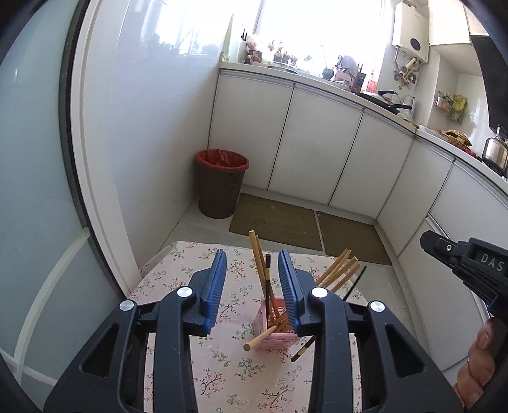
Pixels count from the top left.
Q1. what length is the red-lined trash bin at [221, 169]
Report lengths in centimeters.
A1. I'd put the red-lined trash bin at [221, 169] at 36.4 centimeters.

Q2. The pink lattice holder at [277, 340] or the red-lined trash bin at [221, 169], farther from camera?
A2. The red-lined trash bin, I'd say.

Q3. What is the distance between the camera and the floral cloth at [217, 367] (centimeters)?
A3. I'd say 25.4 centimeters.

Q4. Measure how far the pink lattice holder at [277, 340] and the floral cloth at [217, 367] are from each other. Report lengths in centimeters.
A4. Looks like 12.0 centimeters.

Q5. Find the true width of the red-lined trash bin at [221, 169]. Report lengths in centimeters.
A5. The red-lined trash bin at [221, 169]: about 22.3 centimeters.

